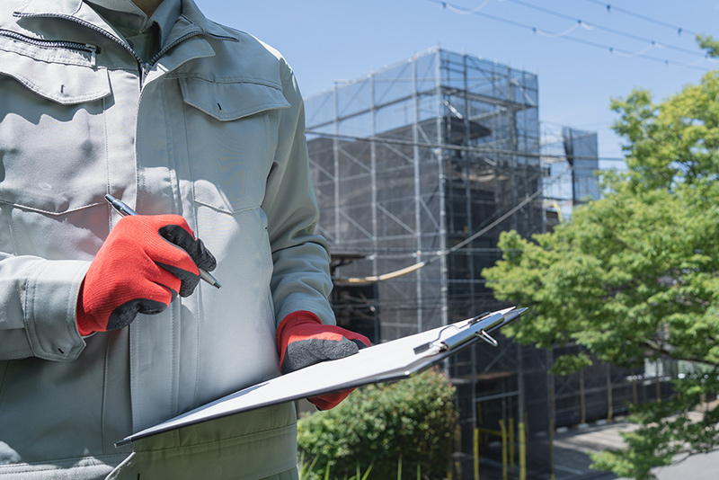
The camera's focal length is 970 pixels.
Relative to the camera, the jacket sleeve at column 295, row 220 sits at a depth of 115.2cm.
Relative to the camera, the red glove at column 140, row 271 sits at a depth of 85.3cm.
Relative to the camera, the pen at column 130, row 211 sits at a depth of 89.1cm.
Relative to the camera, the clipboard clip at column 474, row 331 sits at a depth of 86.6cm.
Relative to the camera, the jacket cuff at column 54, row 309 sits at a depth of 85.1cm.
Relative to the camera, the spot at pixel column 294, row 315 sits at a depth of 104.6cm.
